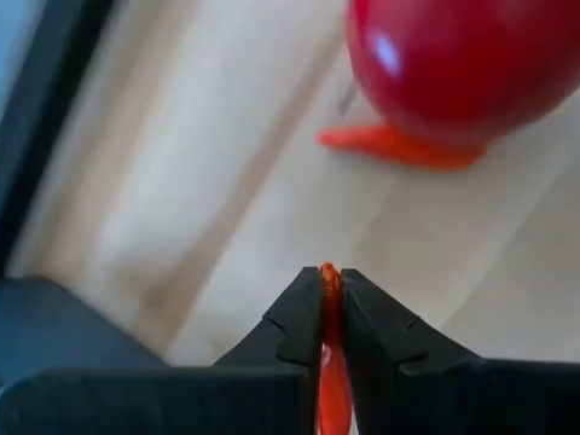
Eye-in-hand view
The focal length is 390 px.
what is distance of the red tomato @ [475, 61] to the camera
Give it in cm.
Roughly 8.6 centimetres
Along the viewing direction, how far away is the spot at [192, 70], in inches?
Roughly 6.4 inches
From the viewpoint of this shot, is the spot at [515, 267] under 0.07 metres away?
No
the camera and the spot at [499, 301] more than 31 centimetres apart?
No
